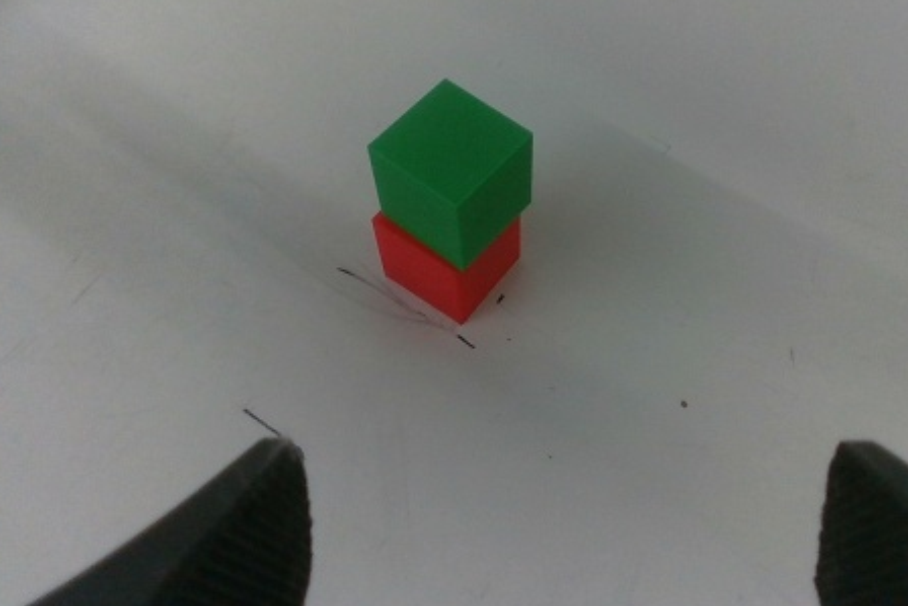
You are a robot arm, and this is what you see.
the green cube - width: 6.7 centimeters
